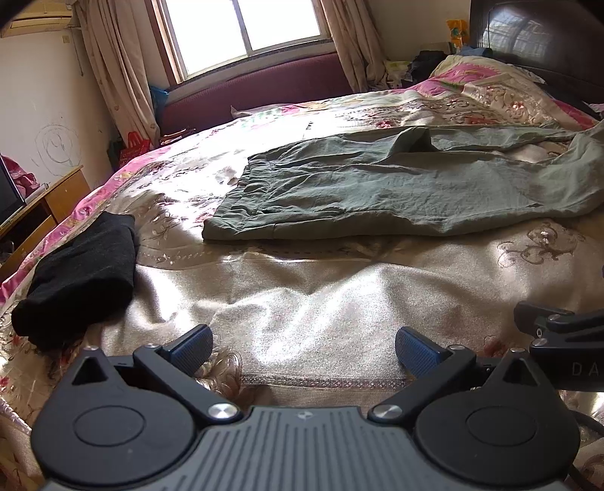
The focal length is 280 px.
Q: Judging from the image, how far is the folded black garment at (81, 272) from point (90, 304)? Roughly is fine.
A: I get 0.06 m.
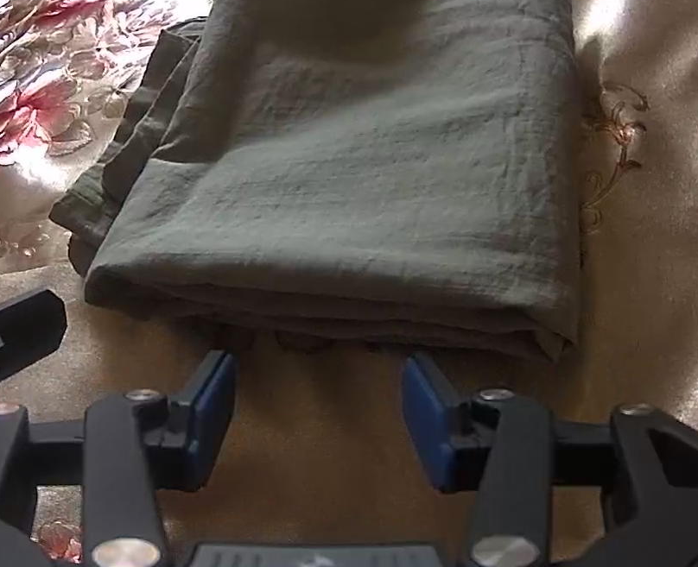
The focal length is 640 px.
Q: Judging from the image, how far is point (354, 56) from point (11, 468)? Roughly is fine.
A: I get 0.25 m.
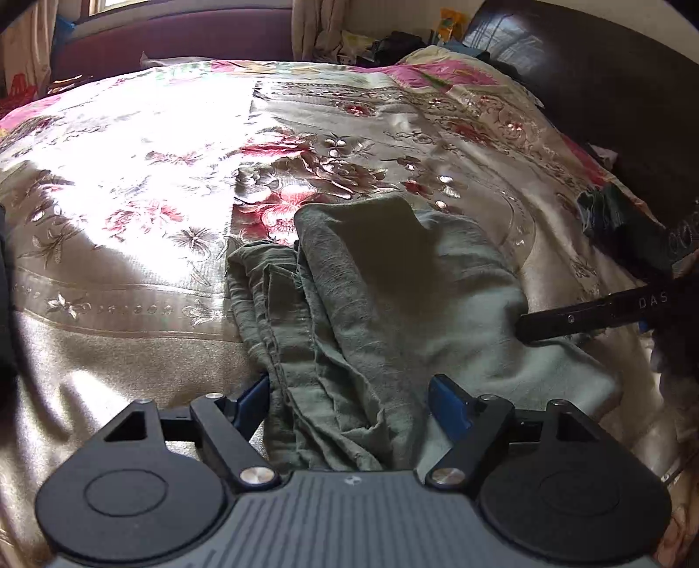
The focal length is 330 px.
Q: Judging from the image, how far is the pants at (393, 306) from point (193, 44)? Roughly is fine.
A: I get 2.19 m.
